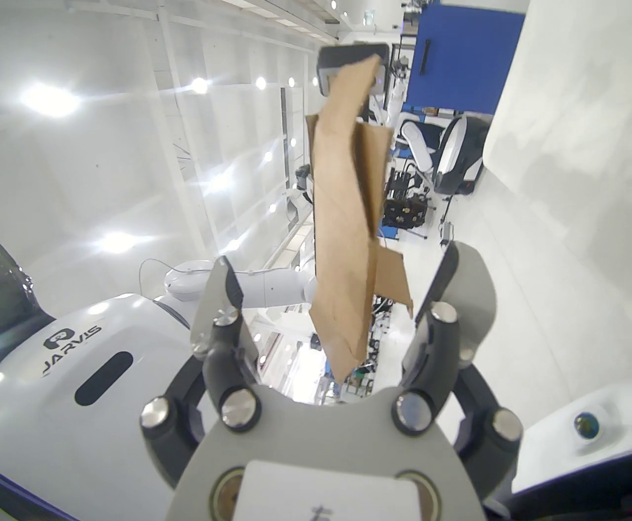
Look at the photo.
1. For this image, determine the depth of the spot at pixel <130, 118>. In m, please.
3.31 meters, roughly.
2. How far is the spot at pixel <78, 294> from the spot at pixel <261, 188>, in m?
approx 4.07 meters
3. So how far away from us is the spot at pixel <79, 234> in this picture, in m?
About 3.11 meters from the camera.
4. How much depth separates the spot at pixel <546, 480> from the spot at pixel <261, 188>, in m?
It's 5.48 meters farther away.
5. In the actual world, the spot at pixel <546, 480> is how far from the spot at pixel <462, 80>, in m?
Approximately 1.36 meters.
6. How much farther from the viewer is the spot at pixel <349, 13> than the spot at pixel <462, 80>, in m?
Something like 4.41 meters.
